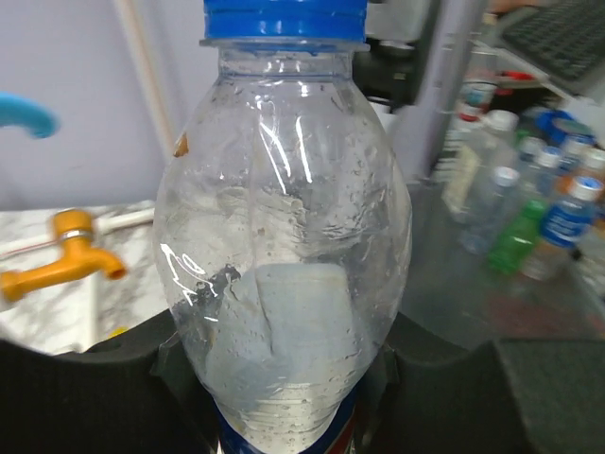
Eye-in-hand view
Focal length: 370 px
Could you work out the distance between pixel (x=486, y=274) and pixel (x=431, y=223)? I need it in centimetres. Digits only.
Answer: 15.3
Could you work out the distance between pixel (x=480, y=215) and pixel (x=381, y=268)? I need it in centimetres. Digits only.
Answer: 67.2
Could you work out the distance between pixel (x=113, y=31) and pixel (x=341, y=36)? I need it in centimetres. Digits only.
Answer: 69.0
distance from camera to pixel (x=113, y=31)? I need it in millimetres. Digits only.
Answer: 601
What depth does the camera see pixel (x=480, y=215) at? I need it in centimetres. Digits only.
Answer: 67.7
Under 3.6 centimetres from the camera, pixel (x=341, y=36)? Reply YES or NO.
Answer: NO
